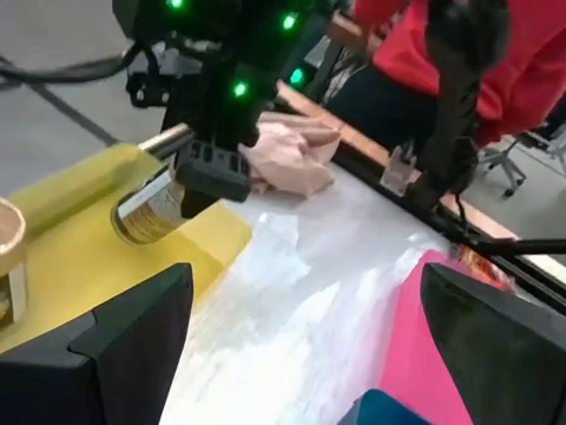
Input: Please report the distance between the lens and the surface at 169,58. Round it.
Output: 28cm or so.
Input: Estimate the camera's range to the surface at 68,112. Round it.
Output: 178cm or so.
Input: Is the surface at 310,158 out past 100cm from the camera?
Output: No
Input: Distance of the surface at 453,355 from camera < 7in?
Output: Yes
